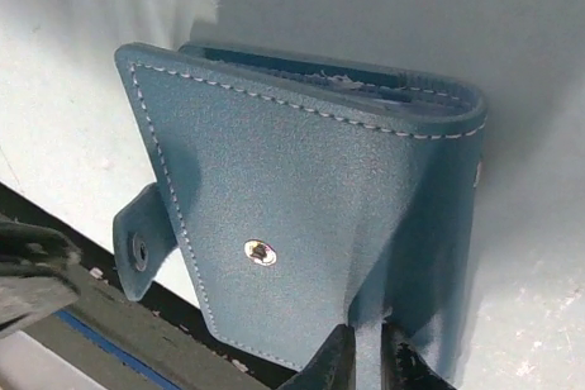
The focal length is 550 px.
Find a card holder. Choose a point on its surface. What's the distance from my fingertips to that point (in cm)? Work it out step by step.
Where the fingertips would meet: at (367, 336), depth: about 14.9 cm
Card holder: at (271, 182), depth: about 11.5 cm
Forward = object depth - fingertip depth = 11.5 - 14.9 = -3.4 cm
Right of the fingertips: about -2.0 cm
Down from the fingertips: about -3.6 cm
Straight-line distance = sqrt(forward^2 + right^2 + down^2) = sqrt((-3.4)^2 + (-2.0)^2 + (-3.6)^2) = 5.3 cm
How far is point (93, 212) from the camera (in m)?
0.21
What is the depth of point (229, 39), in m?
0.12
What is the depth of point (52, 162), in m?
0.20
